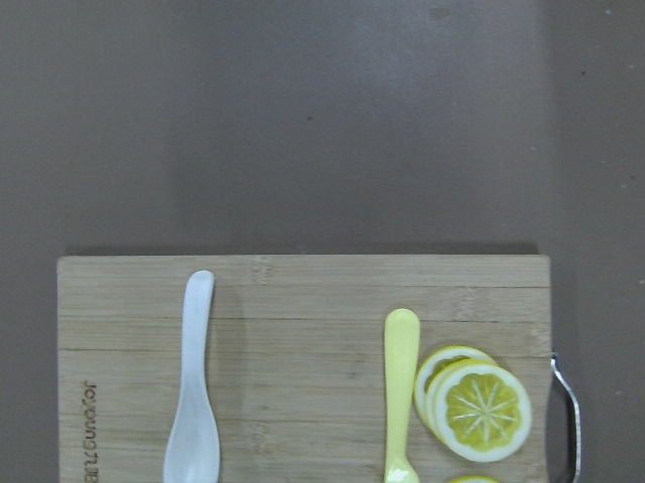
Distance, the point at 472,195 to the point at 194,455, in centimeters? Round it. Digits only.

25

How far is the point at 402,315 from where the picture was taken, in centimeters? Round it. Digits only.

29

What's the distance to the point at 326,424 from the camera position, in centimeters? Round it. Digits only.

30

